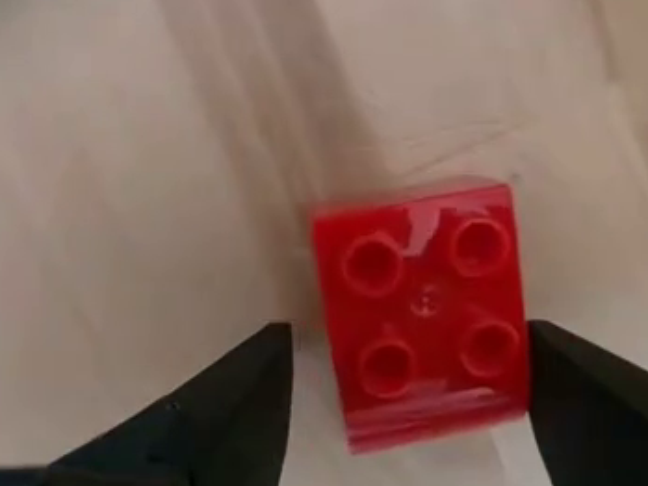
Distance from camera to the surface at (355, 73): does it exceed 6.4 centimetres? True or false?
true
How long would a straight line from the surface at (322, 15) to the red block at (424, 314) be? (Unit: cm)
5.4 centimetres
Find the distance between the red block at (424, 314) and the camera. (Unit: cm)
9.5 centimetres
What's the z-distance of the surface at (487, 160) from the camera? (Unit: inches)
4.4 inches
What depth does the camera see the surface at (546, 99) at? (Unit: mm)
110 millimetres
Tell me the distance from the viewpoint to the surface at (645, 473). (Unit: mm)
67 millimetres
